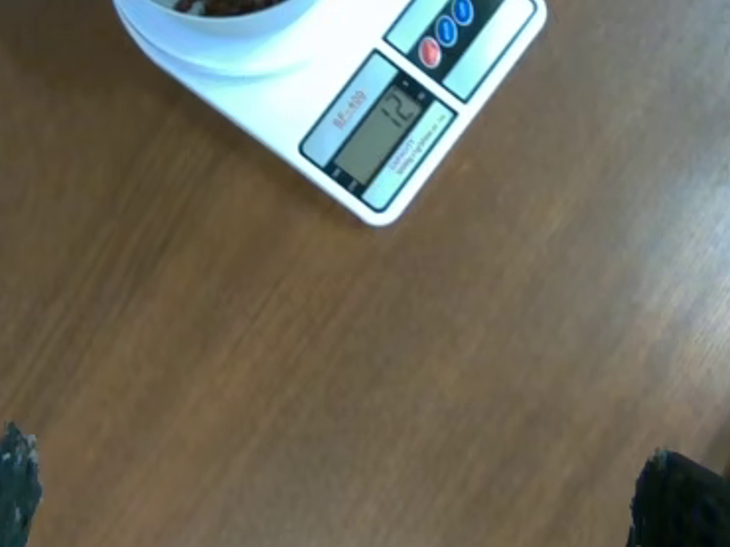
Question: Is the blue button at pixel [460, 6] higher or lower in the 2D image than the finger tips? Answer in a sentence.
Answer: The blue button at pixel [460, 6] is higher in the 2D image.

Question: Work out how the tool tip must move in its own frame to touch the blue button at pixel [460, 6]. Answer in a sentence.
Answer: Move 6.0 cm to the right, 4.1 cm up and 28.9 cm forward.

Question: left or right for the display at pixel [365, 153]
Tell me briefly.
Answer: Right, that's it.

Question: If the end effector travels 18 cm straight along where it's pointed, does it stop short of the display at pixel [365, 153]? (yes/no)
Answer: yes

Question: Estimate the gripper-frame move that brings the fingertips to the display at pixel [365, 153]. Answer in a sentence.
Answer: In the gripper frame, the offset from the fingertips to the display at pixel [365, 153] is 1.0 cm to the right, 2.7 cm down and 24.9 cm forward.

